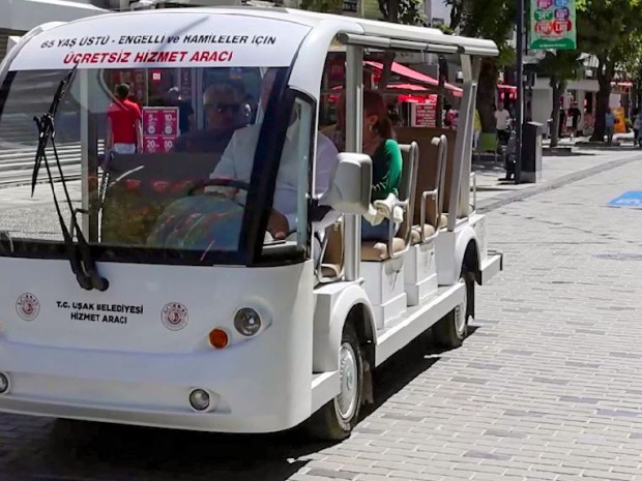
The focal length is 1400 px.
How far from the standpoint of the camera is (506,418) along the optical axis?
7.73m

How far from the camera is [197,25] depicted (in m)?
6.54

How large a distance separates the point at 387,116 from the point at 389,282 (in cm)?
100

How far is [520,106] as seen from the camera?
26.7 metres

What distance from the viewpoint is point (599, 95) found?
54774 mm

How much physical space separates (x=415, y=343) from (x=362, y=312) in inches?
106

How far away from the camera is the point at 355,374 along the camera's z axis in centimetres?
718

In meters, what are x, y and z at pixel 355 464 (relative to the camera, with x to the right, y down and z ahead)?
(0.16, 1.07, 6.70)

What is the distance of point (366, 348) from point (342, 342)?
0.41 m

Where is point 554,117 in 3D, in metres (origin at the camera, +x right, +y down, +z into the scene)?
(8.13, -4.30, 49.30)

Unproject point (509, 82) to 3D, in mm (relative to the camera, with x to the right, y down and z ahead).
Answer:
(7276, -6119, 54392)

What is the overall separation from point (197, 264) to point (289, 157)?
25.0 inches

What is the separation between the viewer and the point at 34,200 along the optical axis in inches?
254

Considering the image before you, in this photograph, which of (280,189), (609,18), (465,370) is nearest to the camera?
(280,189)

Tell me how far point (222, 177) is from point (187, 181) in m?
0.18

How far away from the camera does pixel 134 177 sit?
6.46 meters

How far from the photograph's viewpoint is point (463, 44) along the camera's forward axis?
9017 millimetres

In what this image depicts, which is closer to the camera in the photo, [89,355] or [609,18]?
[89,355]

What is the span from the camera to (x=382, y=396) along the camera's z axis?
8221 millimetres

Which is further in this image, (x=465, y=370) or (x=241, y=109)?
(x=465, y=370)

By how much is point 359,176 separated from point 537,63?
36.6 meters

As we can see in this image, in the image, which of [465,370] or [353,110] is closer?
[353,110]

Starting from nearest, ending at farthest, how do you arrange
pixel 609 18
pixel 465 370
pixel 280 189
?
pixel 280 189
pixel 465 370
pixel 609 18
